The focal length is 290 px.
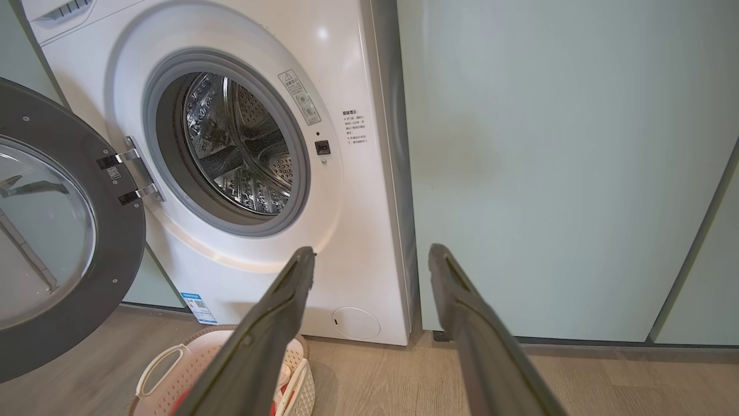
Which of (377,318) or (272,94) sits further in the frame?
(377,318)

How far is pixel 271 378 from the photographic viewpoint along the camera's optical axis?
0.215 ft

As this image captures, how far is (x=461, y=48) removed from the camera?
1.123ft

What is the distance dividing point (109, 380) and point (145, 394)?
377 mm

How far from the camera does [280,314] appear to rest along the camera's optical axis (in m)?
0.075

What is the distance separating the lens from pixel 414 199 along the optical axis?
455 mm

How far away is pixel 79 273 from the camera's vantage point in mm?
471

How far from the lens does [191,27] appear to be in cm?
40.2

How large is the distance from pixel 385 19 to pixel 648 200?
1.442 ft

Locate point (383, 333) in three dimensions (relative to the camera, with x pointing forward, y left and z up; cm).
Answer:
(63.4, -3.3, -27.7)

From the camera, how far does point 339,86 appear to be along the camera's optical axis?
387 millimetres

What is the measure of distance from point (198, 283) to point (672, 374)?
41.63 inches

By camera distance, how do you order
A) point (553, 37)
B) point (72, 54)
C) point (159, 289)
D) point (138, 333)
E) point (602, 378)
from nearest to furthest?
1. point (553, 37)
2. point (72, 54)
3. point (602, 378)
4. point (159, 289)
5. point (138, 333)

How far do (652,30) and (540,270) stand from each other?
0.355 meters

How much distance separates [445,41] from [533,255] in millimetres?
355

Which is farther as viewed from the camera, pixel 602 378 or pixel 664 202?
pixel 602 378

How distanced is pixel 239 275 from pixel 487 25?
0.656 metres

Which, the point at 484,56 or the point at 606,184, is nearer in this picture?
the point at 484,56

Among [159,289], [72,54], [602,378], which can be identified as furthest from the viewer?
[159,289]

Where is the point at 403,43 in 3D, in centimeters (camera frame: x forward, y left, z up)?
(35.1, -4.4, 21.0)

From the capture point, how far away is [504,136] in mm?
382

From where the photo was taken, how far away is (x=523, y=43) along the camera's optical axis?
327 mm

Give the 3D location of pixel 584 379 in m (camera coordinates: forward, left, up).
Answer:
(0.546, -0.433, -0.340)
